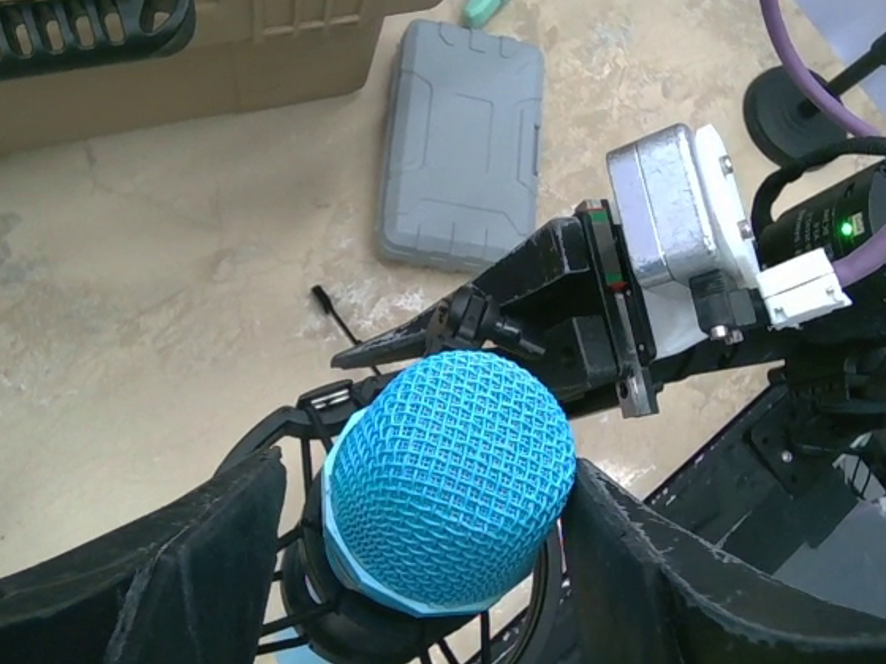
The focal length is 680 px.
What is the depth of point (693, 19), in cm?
66.5
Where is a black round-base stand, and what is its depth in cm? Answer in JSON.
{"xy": [791, 128], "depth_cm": 64.9}
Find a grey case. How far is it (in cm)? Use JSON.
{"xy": [465, 100], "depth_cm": 53.4}
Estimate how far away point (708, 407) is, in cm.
58.2
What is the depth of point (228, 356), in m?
0.498
